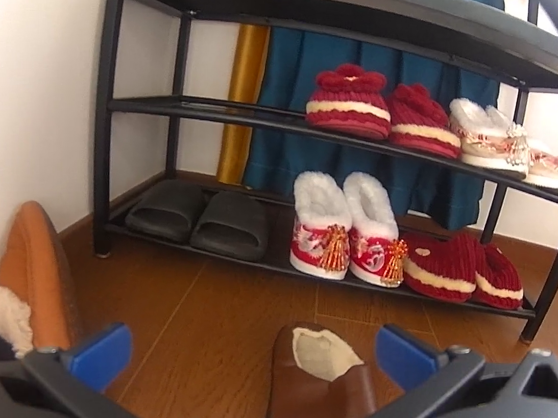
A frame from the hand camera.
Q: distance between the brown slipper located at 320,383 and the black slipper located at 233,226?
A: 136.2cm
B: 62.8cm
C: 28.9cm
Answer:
C: 28.9cm
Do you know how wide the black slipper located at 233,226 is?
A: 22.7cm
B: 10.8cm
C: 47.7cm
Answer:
B: 10.8cm
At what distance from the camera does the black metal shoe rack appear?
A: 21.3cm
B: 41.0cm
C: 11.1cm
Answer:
B: 41.0cm
